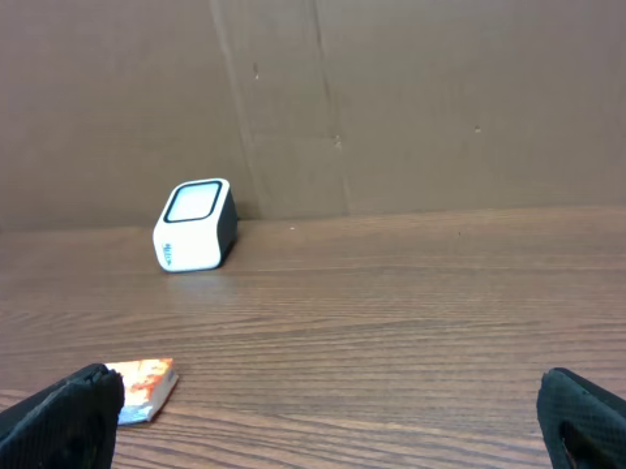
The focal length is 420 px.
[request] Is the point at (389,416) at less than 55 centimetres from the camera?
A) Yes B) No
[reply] A) Yes
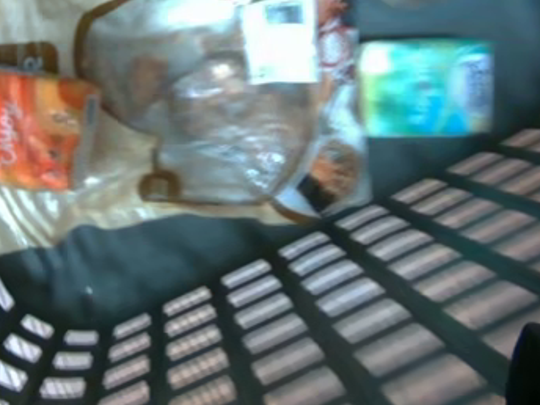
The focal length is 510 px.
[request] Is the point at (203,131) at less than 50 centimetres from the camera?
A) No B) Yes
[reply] B) Yes
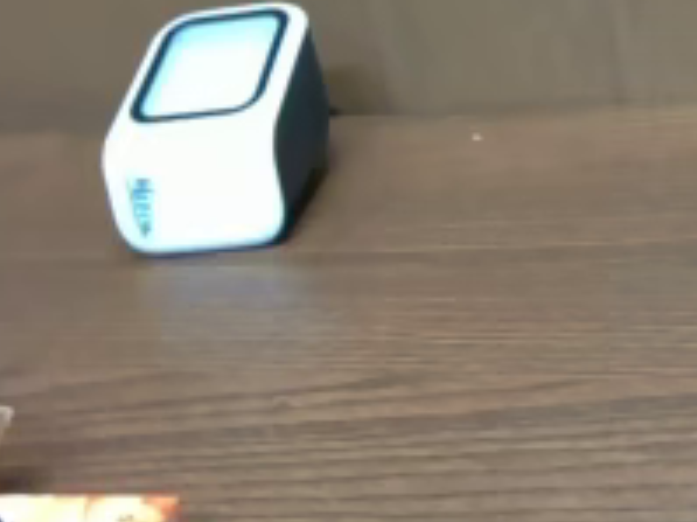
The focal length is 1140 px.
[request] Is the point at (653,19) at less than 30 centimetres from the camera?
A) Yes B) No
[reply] B) No
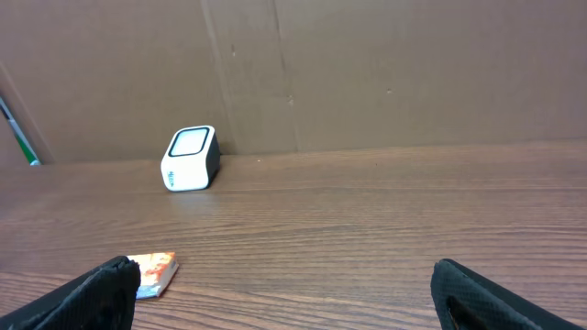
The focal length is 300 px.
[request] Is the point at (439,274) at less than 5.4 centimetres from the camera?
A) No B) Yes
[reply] A) No
